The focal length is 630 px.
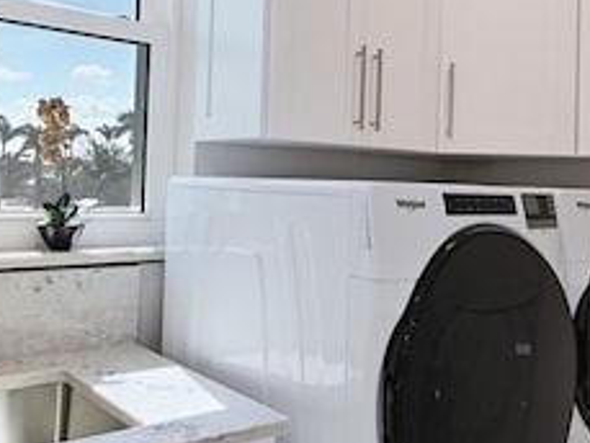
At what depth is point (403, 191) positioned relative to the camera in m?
1.35

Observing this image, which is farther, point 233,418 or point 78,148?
point 78,148

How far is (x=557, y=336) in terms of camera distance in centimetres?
163

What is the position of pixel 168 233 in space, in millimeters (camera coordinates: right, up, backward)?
(-397, -27, -1882)

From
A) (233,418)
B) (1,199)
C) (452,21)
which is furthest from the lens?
(452,21)

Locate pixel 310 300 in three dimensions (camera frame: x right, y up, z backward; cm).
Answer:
(2, -17, -144)

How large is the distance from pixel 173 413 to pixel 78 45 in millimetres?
1159

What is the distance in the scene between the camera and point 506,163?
2.66m

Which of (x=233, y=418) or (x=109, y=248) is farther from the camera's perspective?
(x=109, y=248)

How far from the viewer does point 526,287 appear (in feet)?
5.14

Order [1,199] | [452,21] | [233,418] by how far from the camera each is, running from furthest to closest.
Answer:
[452,21]
[1,199]
[233,418]

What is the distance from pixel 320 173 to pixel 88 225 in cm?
83

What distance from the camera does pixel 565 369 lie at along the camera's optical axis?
5.44ft

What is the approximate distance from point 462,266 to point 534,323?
266mm

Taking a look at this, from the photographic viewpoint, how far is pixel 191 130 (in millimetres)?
1946

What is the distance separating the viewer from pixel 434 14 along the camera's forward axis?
6.70 ft

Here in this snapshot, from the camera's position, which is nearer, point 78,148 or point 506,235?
point 506,235

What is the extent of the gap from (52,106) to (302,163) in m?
0.86

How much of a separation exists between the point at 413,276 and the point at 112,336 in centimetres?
93

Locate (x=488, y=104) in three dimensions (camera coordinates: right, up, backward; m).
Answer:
(0.60, 0.39, -2.13)

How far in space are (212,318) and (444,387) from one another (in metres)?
0.61

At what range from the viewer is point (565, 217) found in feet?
5.57

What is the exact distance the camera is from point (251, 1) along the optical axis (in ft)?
5.53
